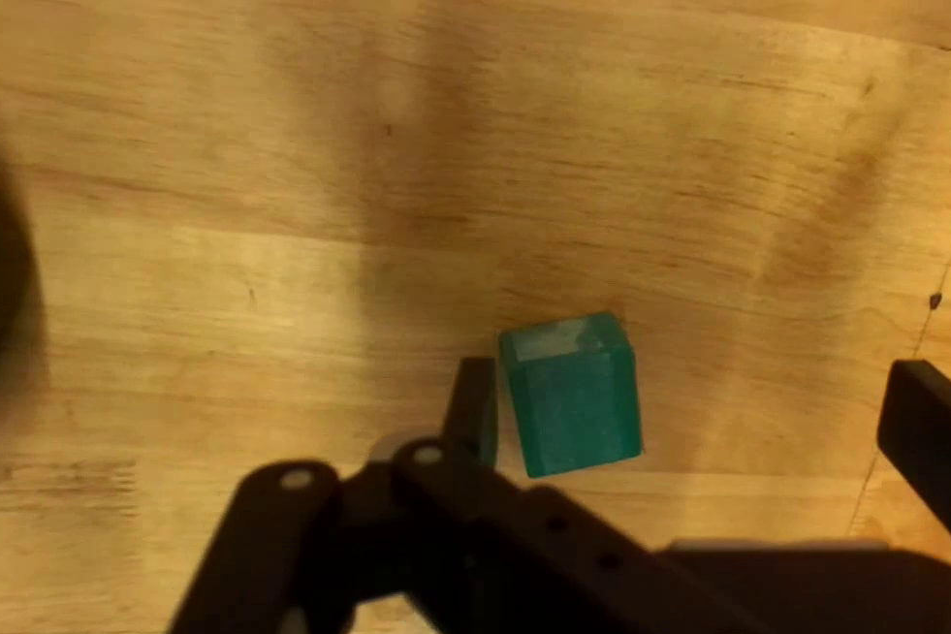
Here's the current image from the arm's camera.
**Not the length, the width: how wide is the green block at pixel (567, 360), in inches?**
1.5 inches.

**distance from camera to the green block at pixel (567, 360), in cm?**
20.8 centimetres.

